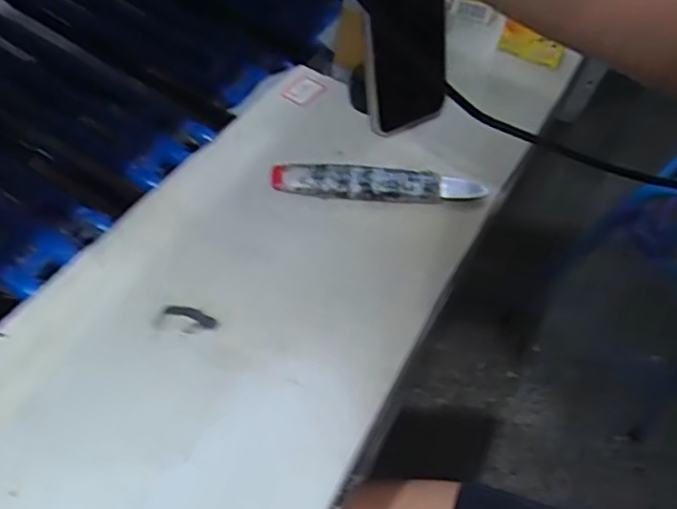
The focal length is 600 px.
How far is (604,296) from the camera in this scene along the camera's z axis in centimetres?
125.2

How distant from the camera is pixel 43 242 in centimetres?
48.8

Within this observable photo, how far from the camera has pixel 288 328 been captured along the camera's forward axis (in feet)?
1.297

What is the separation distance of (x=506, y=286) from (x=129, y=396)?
102.3cm

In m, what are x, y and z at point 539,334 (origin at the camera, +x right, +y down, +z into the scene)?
(0.428, 0.170, 1.280)

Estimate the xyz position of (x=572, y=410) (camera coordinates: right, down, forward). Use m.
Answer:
(0.470, 0.312, 1.207)

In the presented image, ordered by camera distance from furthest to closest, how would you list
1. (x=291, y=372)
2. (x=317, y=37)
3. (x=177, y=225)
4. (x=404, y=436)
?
(x=404, y=436), (x=317, y=37), (x=177, y=225), (x=291, y=372)

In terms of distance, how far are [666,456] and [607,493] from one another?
5.90 inches

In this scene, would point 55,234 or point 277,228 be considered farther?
point 55,234

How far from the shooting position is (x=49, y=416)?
1.108 ft

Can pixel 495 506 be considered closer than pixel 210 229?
No

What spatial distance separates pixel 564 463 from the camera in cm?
112.2

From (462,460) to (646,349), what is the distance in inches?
20.30

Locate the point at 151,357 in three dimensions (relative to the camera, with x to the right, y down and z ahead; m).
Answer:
(-0.114, 0.063, 0.367)

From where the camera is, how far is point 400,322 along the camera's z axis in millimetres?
413

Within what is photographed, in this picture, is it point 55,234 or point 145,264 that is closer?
point 145,264

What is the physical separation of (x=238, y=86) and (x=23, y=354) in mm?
376

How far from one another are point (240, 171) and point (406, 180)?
0.130 meters

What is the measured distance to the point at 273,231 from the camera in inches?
17.21

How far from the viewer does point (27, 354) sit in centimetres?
35.7

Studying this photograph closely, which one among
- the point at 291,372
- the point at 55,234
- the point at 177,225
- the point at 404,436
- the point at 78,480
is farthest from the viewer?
the point at 404,436

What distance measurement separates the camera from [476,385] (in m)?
1.196

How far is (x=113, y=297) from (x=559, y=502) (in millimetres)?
990
